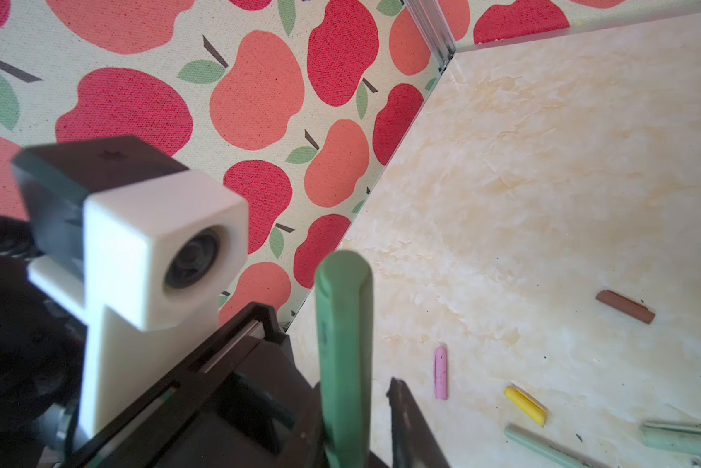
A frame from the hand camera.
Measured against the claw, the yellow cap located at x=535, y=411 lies right.
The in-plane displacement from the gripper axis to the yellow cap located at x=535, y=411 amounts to 18.0 cm right and 18.6 cm down.
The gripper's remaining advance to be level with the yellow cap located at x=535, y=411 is 11.2 cm.
